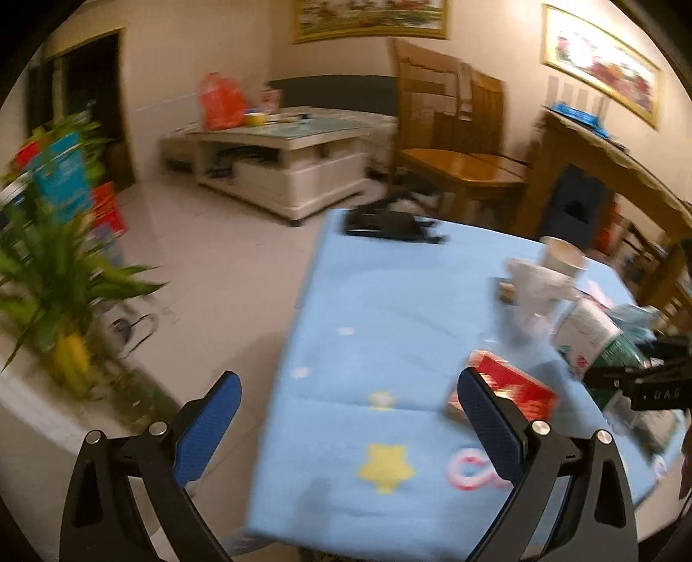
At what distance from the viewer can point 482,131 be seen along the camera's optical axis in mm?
1089

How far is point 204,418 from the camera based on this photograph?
7.4 cm

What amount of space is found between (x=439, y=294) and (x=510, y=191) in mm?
865

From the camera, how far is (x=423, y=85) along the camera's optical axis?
2.652 ft

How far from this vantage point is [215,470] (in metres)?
0.504

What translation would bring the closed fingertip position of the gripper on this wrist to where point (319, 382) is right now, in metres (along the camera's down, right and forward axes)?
(0.034, -0.023, 0.076)

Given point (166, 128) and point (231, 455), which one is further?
point (166, 128)

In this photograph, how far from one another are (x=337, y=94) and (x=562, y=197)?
7.328 ft

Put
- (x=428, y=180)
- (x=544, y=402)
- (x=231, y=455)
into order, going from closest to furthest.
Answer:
(x=544, y=402) < (x=231, y=455) < (x=428, y=180)

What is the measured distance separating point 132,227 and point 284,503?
1963 mm

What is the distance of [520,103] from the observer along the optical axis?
135.5 cm

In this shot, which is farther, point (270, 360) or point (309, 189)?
point (309, 189)

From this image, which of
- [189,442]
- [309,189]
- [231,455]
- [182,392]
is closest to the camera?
[189,442]

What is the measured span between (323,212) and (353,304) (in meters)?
1.202

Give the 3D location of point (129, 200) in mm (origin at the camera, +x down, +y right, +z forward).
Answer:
(-886, -1990, 1674)

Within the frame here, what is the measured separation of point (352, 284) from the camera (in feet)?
0.960

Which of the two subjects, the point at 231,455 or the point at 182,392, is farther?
the point at 182,392

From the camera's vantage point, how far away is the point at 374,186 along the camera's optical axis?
1642mm

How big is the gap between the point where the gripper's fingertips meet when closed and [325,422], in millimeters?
80

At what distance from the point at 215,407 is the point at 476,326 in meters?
0.255

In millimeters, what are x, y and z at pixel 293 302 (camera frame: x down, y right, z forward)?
(16, -193, 917)

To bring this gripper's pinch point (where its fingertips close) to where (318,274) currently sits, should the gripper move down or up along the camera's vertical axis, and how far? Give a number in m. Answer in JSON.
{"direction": "up", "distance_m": 0.061}

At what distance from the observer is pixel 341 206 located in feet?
4.585

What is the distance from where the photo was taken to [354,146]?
4.434 feet

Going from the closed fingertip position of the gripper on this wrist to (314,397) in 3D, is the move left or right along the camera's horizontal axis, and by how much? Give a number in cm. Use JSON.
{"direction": "left", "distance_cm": 2.6}

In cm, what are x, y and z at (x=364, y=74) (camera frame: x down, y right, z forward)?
(-216.6, 16.3, 187.7)

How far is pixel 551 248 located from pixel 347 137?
123.6cm
